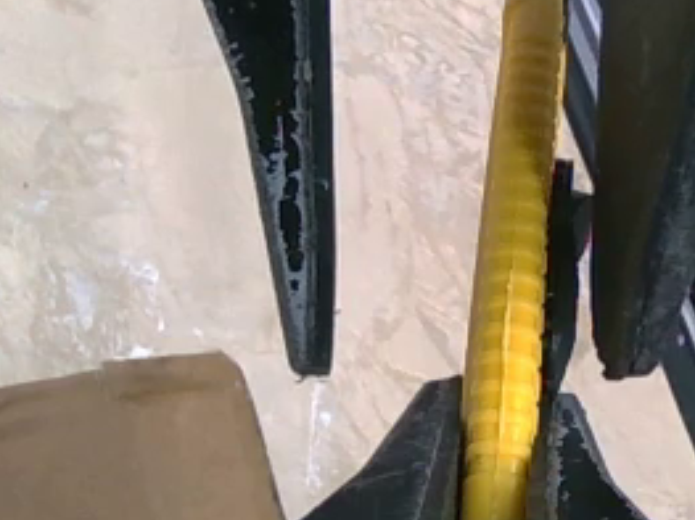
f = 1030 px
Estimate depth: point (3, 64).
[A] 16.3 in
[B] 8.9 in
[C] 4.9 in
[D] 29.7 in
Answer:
[A] 16.3 in
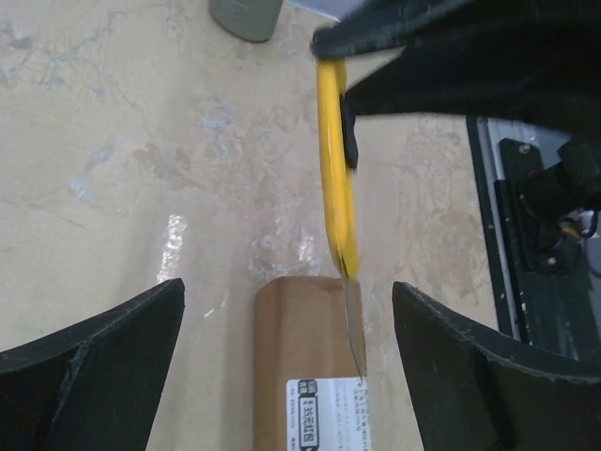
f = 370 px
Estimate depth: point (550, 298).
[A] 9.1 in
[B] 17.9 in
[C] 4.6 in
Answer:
[B] 17.9 in
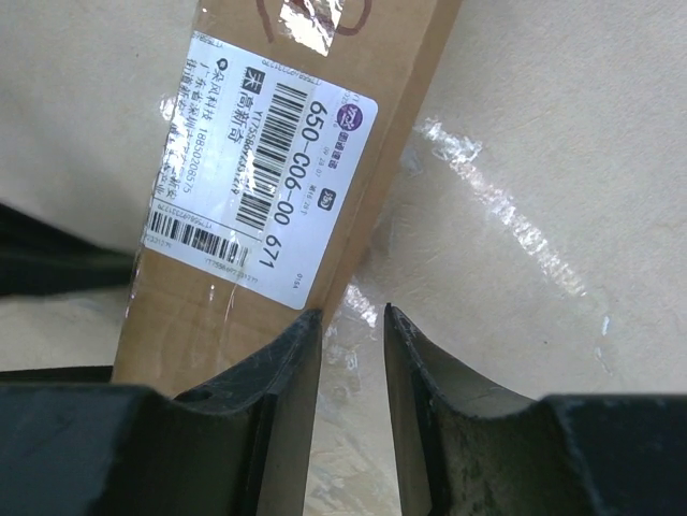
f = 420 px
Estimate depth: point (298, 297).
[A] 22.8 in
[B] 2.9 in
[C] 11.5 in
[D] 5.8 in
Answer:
[D] 5.8 in
